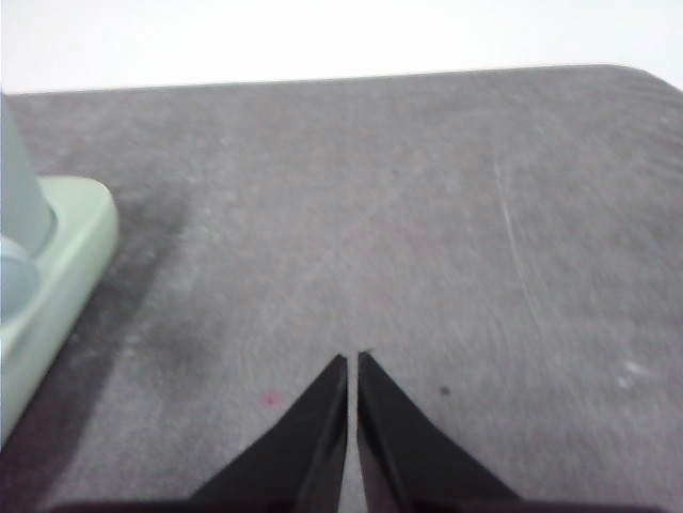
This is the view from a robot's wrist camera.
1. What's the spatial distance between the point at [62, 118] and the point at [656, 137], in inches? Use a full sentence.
The segment joining the point at [62, 118] and the point at [656, 137] has a length of 26.0 in.
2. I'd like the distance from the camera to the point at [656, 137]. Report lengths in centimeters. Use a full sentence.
Relative to the camera, the point at [656, 137] sits at a depth of 49.3 cm.
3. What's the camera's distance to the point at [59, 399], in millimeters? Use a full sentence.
The range from the camera to the point at [59, 399] is 250 mm.
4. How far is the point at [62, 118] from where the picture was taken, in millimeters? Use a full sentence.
In this image, the depth of the point at [62, 118] is roughly 575 mm.
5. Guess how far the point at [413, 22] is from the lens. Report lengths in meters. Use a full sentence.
The range from the camera to the point at [413, 22] is 0.643 m.
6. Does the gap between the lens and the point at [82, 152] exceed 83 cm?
nope
